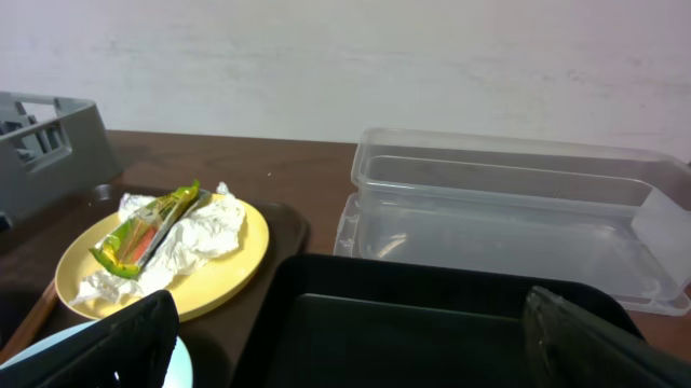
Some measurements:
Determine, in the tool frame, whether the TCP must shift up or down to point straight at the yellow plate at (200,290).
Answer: Down.
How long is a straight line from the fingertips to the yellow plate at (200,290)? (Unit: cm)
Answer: Approximately 25.6 centimetres.
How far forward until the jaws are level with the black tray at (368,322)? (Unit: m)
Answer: Approximately 0.149 metres.
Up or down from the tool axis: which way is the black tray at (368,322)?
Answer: Down.
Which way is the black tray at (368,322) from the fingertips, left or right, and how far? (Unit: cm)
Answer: Right: 2.1 centimetres.
